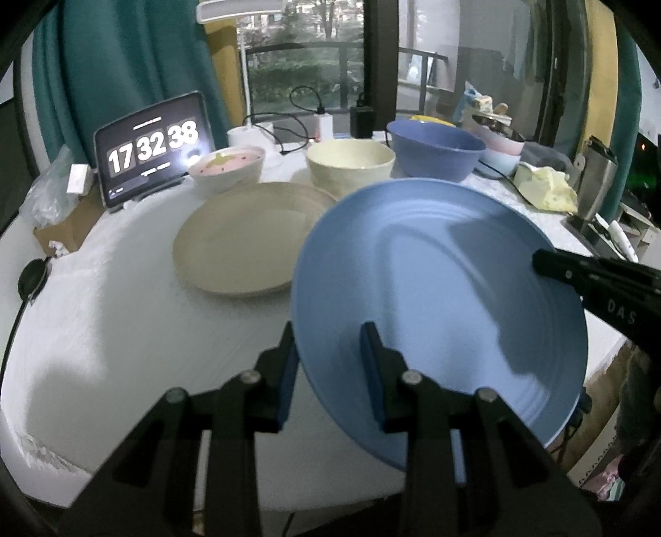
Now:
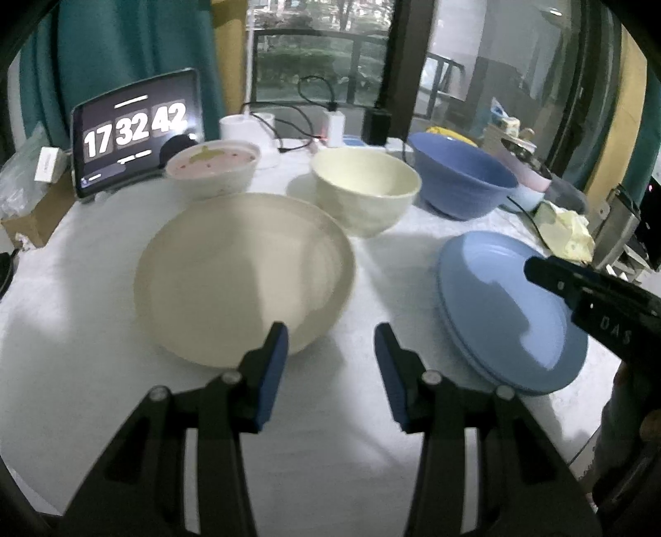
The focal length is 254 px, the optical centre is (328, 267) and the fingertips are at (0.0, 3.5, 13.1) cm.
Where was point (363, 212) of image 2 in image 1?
[352, 183]
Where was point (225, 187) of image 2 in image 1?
[241, 180]
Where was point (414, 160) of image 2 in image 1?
[393, 143]
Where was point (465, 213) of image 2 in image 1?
[443, 178]
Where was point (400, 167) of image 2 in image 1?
[378, 148]
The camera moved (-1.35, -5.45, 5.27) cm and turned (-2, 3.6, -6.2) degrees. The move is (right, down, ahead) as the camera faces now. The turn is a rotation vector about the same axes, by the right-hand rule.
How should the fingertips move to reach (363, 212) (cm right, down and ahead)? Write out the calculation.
Match in image 1: (352, 183)
Lens distortion: too large to triangulate
Depth by eye ≈ 23.0 cm
Right of the camera = (x − centre x) × depth / focal length = (363 − 328) × 23.0 / 254 = 3.2 cm
Down from the camera = (y − centre y) × depth / focal length = (212 − 267) × 23.0 / 254 = -5.0 cm
From the fingertips = (right, down, depth) − fingertips = (3.2, -5.0, 23.0) − (0.0, 3.5, 13.1) = (3.2, -8.5, 9.9) cm
Between the fingers? no
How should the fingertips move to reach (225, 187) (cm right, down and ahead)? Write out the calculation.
Match in image 1: (241, 180)
Lens distortion: too large to triangulate
Depth by eye ≈ 24.9 cm
Right of the camera ≈ -11.1 cm
Down from the camera ≈ -8.6 cm
From the fingertips = (right, down, depth) − fingertips = (-11.1, -8.6, 24.9) − (0.0, 3.5, 13.1) = (-11.1, -12.1, 11.8) cm
Between the fingers? no
